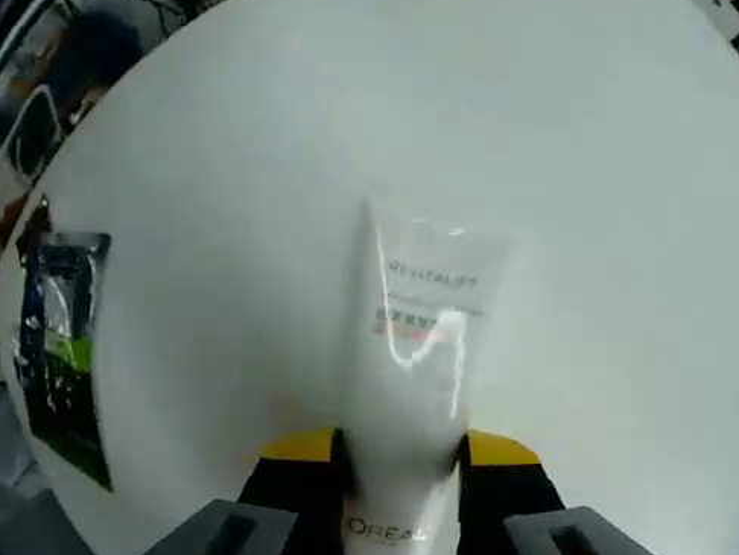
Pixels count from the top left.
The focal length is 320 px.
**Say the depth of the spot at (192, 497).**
111 millimetres

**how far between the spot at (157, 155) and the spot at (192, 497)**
172 millimetres

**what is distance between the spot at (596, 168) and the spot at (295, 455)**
183 millimetres

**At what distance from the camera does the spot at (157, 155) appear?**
135 millimetres

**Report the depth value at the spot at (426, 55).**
138 millimetres

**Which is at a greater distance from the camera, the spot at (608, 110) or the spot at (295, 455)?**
the spot at (608, 110)

